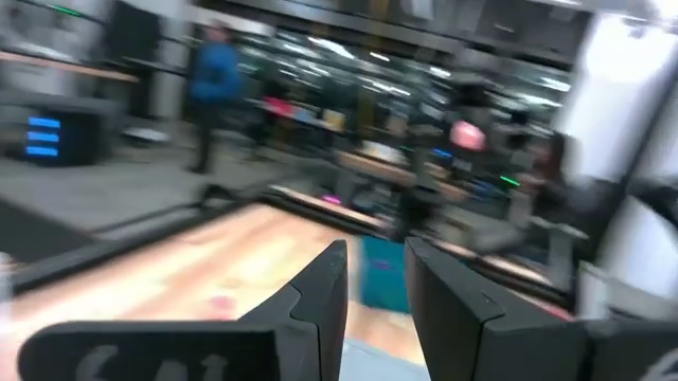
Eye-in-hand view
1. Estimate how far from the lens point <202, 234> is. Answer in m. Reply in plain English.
The camera depth at point <202, 234> is 0.60 meters.
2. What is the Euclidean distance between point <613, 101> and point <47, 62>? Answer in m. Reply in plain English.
A straight line from point <613, 101> to point <47, 62> would be 5.12 meters long.
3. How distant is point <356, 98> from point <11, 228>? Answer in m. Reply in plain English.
The straight-line distance between point <11, 228> and point <356, 98> is 3.43 meters.
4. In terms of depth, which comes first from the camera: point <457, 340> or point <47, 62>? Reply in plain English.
Depth-wise, of point <457, 340> and point <47, 62>, the nearer is point <457, 340>.
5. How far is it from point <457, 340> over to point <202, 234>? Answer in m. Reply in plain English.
The real-world distance between point <457, 340> and point <202, 234> is approximately 0.60 meters.
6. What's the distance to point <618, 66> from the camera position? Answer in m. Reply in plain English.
From where the picture was taken, point <618, 66> is about 3.42 meters away.
